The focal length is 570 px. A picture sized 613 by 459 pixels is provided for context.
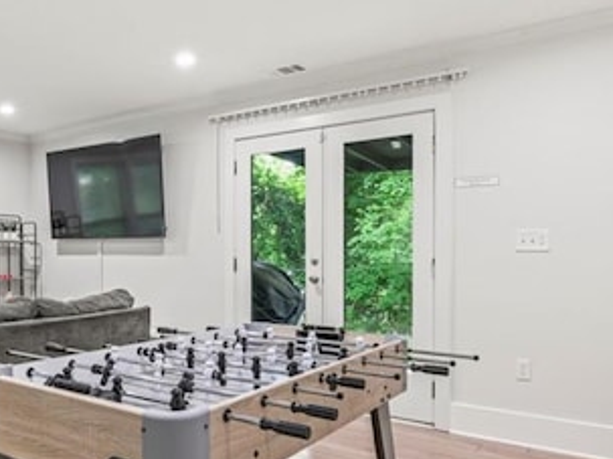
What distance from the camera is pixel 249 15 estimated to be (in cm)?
320

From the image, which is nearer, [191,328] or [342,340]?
[342,340]

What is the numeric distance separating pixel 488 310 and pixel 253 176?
194cm

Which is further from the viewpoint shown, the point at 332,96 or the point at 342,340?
the point at 332,96

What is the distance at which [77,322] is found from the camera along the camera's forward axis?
8.66ft

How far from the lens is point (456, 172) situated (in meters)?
3.95

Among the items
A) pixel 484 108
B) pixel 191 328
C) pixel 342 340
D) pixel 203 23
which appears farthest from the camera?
pixel 191 328

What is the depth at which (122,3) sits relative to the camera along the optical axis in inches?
114

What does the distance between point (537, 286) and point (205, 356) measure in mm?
2407

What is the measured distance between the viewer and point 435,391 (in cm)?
393

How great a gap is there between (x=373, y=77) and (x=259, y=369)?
2.96 m

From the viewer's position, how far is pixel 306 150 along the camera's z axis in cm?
439

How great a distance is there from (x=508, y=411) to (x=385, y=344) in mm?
1772

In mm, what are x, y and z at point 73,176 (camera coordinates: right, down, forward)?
(-2327, -532, 5402)

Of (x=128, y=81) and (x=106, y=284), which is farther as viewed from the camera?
(x=106, y=284)

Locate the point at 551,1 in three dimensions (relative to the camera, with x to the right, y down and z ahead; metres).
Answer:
(1.20, -1.17, 3.39)

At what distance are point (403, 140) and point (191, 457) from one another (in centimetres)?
328

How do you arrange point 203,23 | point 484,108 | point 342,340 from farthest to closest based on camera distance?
point 484,108
point 203,23
point 342,340

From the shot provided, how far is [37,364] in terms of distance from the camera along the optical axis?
1.58 meters

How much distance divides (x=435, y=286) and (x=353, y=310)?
1.90 ft

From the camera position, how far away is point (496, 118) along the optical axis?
3.88 meters

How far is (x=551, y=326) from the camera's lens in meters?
3.69

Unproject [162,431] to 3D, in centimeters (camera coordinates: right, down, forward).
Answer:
(-29, 40, 109)
